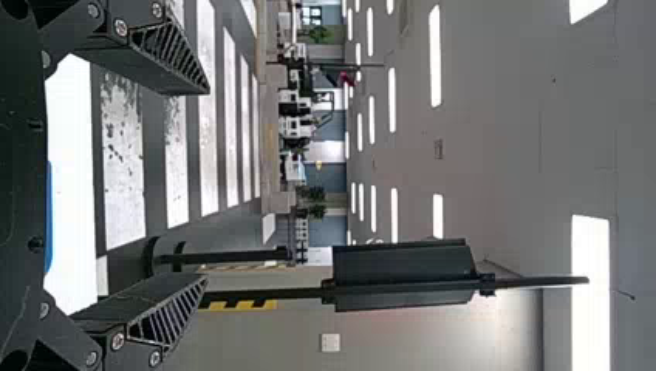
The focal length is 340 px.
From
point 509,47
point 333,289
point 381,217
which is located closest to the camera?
point 333,289

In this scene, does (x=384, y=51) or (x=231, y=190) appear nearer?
(x=231, y=190)

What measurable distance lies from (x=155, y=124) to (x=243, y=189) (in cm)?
285.7

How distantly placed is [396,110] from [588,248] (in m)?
4.93

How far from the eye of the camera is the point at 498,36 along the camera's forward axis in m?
2.91

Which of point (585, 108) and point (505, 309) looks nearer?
point (585, 108)

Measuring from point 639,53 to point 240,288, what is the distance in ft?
9.03

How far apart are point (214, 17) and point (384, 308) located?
351.5 centimetres

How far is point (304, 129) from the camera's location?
1032.9 centimetres

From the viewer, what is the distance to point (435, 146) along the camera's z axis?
179.08 inches

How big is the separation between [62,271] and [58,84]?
0.25 meters

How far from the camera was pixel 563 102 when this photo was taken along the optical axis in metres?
2.15

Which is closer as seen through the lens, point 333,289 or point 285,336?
point 333,289

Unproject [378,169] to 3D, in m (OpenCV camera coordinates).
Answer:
(1.264, -0.381, 8.504)

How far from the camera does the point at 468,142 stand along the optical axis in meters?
3.56

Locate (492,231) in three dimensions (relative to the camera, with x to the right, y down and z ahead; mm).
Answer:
(1526, 436, 3095)

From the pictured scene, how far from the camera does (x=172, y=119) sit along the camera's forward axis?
2.58m

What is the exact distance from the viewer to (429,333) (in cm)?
236.3

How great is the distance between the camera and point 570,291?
2.13 meters

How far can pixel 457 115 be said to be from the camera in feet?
12.51

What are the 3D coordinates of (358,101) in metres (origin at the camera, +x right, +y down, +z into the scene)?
(0.994, -2.780, 11.189)

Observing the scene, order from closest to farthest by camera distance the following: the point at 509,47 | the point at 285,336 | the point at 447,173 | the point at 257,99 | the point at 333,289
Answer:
the point at 333,289 → the point at 285,336 → the point at 509,47 → the point at 447,173 → the point at 257,99

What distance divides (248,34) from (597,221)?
5.46 metres
